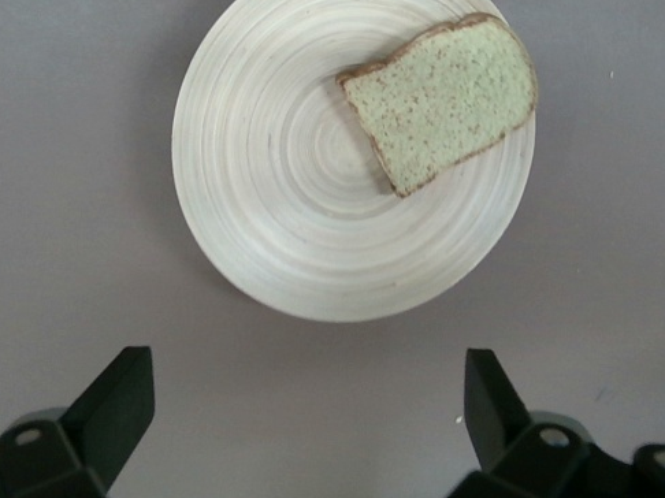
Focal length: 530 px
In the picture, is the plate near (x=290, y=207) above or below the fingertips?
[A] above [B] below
A
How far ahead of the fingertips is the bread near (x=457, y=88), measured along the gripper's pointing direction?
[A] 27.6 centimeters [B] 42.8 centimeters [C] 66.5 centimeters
A
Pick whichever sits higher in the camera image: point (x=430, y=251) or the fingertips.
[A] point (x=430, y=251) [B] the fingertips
A
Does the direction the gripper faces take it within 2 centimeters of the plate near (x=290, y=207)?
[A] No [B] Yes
A
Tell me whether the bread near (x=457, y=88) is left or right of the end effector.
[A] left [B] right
B
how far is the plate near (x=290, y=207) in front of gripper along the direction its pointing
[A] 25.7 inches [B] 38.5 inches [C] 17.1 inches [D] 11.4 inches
D
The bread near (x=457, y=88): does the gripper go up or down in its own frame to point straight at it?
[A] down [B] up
B
